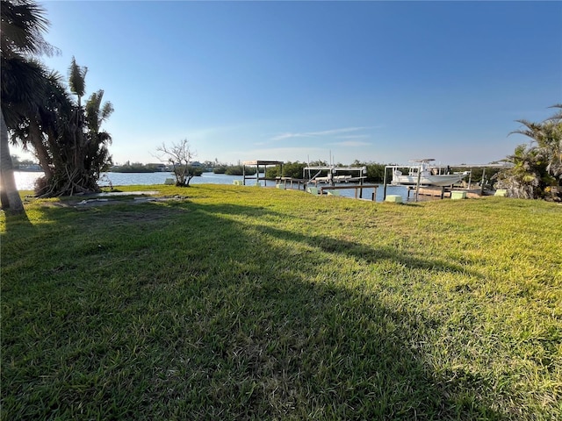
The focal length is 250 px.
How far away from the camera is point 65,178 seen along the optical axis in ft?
33.8

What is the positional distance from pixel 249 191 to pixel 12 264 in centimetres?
989

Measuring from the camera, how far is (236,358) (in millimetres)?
1407

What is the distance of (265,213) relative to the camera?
5.64m

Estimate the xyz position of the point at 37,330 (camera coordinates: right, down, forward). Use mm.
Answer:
(-1579, 777, 1588)

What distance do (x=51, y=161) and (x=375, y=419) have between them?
13773 mm

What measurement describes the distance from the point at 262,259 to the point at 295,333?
1.26 meters

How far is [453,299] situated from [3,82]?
972 cm

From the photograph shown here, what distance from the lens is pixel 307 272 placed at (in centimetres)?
246

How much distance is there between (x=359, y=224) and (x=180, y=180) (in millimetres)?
13236

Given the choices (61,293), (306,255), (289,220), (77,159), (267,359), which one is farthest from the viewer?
(77,159)

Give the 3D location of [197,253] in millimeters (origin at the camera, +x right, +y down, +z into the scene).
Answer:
(-1007, 522, 2941)

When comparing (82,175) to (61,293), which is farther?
(82,175)

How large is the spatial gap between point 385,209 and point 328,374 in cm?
603

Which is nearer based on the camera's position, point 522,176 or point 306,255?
point 306,255

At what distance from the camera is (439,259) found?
2846mm

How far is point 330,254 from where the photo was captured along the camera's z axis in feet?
9.75

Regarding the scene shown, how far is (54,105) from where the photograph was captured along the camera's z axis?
9.38 meters

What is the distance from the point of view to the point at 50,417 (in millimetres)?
1064

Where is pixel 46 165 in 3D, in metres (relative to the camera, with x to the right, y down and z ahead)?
(-9.59, -1.85, 10.01)

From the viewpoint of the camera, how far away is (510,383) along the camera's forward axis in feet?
4.11

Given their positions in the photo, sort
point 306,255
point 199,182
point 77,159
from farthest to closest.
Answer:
1. point 199,182
2. point 77,159
3. point 306,255

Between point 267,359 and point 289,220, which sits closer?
point 267,359
